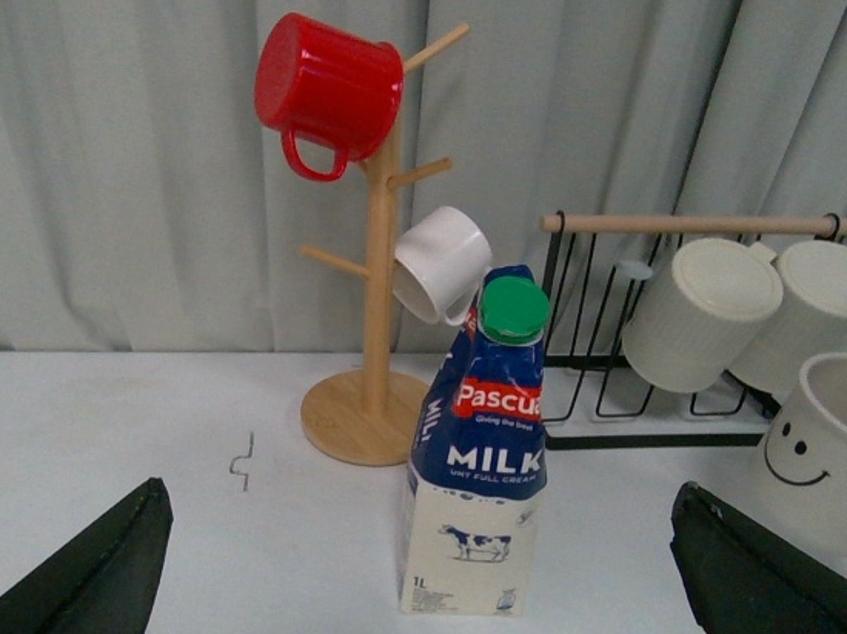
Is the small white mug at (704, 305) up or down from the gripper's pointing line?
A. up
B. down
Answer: B. down
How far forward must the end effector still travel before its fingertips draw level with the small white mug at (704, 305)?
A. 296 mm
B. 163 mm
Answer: A. 296 mm
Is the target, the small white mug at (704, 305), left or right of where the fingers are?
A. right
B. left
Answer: A. right
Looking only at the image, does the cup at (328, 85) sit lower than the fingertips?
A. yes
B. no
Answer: B. no
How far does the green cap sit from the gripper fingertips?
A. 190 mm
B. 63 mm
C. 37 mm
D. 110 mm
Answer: A. 190 mm
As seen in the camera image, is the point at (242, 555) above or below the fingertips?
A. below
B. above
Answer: A. below
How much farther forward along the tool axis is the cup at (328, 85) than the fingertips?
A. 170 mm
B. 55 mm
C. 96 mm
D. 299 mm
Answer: D. 299 mm
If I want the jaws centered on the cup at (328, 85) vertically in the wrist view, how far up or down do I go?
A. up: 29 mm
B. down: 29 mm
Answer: A. up: 29 mm
